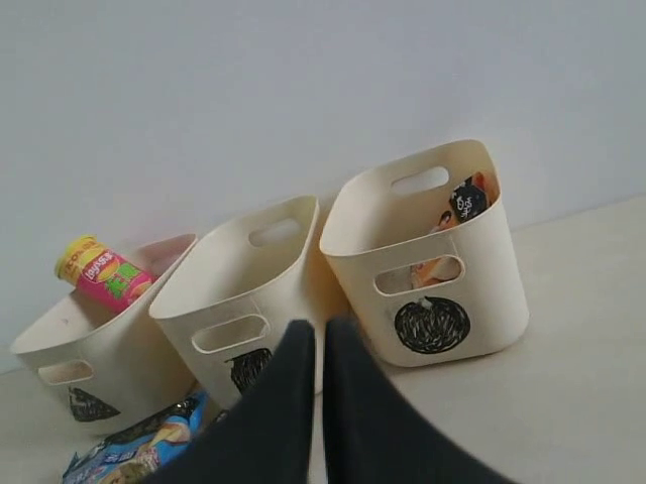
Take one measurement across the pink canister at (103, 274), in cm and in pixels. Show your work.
Real span ≈ 6.7 cm
Edges: (89, 298), (116, 254)
Span in pixels = √((116 − 89)² + (298 − 254)²) = 52 px
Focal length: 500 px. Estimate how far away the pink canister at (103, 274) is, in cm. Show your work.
Depth = focal length × real span ÷ span in pixels = 500 × 6.7 ÷ 52 = 64.4 cm
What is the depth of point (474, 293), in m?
0.448
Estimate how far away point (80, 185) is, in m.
0.731
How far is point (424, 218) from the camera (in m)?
0.659
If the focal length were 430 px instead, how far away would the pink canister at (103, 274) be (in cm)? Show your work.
Depth = focal length × real span ÷ span in pixels = 430 × 6.7 ÷ 52 = 55.4 cm
